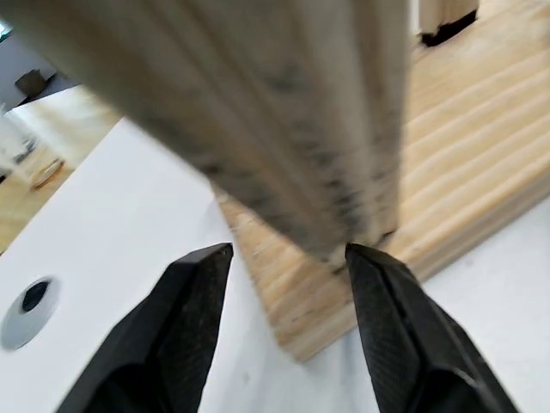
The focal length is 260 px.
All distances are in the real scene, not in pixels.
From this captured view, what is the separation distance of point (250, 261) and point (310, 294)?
0.039 metres

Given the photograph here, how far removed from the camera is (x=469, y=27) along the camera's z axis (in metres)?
0.193

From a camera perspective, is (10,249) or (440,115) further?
(10,249)

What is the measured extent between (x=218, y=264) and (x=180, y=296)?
1.01 inches

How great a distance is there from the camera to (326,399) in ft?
0.368

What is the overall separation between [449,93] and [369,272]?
143mm

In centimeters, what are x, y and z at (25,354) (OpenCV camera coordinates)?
(-19.3, 9.7, 19.2)

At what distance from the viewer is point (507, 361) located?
9.9 centimetres

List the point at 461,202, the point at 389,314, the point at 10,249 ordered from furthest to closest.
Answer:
the point at 10,249, the point at 461,202, the point at 389,314

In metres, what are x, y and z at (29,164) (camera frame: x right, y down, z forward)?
(-0.390, -0.093, 0.399)

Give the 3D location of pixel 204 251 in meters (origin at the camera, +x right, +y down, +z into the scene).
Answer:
(-0.026, 0.009, 0.086)

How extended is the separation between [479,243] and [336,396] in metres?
0.095

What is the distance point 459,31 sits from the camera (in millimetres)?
194

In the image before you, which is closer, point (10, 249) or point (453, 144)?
point (453, 144)

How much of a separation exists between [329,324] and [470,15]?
0.245 meters

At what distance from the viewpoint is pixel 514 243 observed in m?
0.117

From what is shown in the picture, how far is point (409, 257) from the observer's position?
0.362 ft

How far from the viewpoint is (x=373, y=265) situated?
7.2cm

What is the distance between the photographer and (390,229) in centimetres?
11.2

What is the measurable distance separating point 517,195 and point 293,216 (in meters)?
0.109

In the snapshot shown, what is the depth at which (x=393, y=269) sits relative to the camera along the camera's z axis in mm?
69

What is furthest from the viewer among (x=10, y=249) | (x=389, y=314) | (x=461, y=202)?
(x=10, y=249)

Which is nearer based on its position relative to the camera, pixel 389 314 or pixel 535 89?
pixel 389 314
